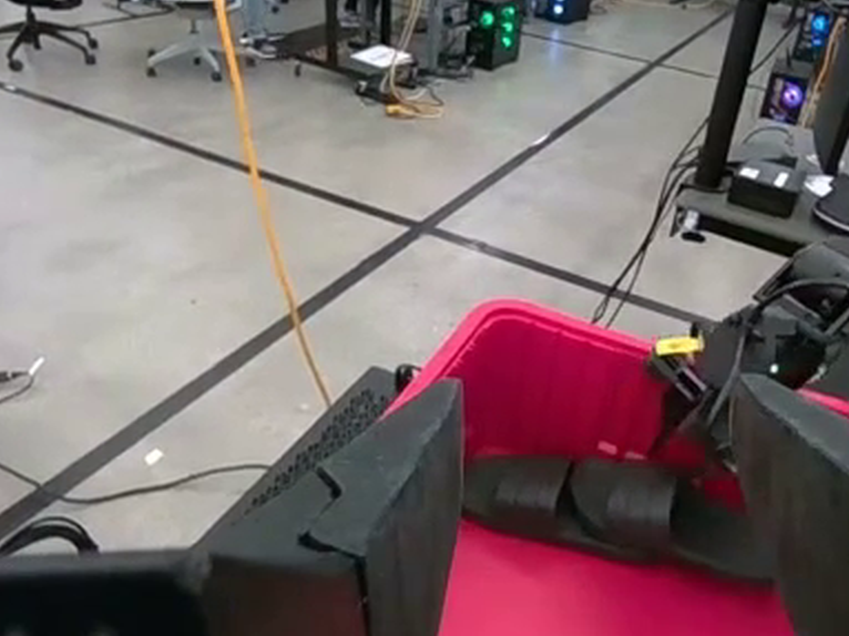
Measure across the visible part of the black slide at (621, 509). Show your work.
Physical size ≈ 9.9 cm
Endpoints: (614, 556), (629, 462)
Size in the image = √((629 − 614)² + (556 − 462)²) = 95 px
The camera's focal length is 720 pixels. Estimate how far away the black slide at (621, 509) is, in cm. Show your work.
Distance from the camera = focal length × physical size / size in the image = 720 × 9.9 / 95 = 75.0 cm
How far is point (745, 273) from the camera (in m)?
3.033
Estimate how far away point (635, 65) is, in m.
5.513
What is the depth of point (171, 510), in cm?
173.5
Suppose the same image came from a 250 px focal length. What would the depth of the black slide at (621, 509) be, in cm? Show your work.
Distance from the camera = focal length × physical size / size in the image = 250 × 9.9 / 95 = 26.1 cm
